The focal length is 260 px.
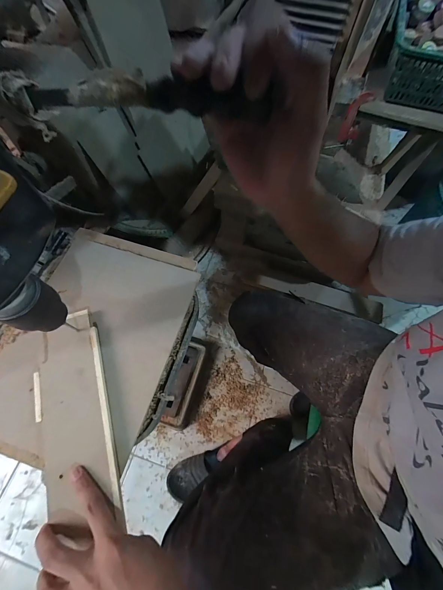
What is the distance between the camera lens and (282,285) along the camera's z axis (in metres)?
0.854

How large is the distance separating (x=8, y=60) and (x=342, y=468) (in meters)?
1.067

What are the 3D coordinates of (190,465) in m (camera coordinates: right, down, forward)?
(-0.085, 0.473, 0.720)

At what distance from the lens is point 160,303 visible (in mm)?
380

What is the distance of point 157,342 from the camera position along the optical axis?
0.355 metres

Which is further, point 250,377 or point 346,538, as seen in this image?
point 250,377

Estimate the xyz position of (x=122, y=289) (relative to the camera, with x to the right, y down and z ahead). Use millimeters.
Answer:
(-148, -8, 391)

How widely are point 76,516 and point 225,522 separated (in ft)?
0.703

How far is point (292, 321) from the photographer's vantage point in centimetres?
52.5

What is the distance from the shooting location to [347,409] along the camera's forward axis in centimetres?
43.0

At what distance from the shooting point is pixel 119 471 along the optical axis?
11.27 inches

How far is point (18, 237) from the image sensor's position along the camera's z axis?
4.48 inches

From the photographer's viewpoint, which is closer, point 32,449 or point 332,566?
point 32,449

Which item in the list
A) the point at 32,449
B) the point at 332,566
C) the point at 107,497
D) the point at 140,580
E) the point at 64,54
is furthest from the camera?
the point at 64,54

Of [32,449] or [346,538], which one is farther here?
[346,538]

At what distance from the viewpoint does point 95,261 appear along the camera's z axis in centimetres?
40.8

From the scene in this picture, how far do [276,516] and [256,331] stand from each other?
312 mm

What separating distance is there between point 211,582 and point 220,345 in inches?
23.09

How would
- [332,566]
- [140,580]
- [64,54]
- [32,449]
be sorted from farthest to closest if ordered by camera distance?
[64,54], [332,566], [32,449], [140,580]

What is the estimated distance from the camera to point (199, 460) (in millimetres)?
729

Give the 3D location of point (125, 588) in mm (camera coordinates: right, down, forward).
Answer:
(-81, 249, 221)

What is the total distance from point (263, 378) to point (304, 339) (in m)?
0.388

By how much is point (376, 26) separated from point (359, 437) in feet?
2.158
